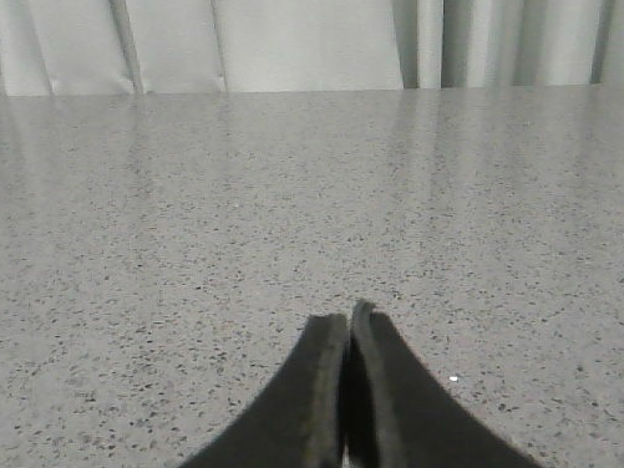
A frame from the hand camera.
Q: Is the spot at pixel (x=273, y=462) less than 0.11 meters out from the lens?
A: Yes
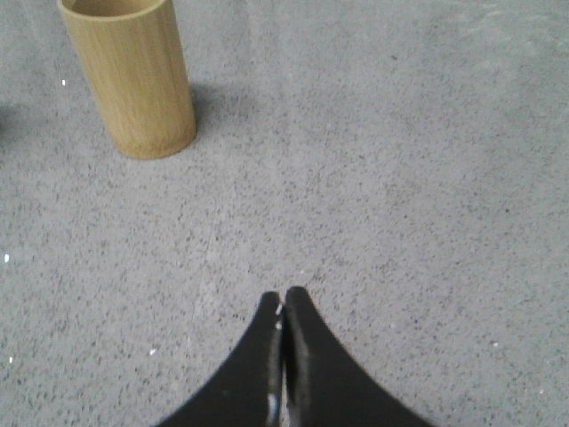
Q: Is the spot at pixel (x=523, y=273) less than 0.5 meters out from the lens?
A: Yes
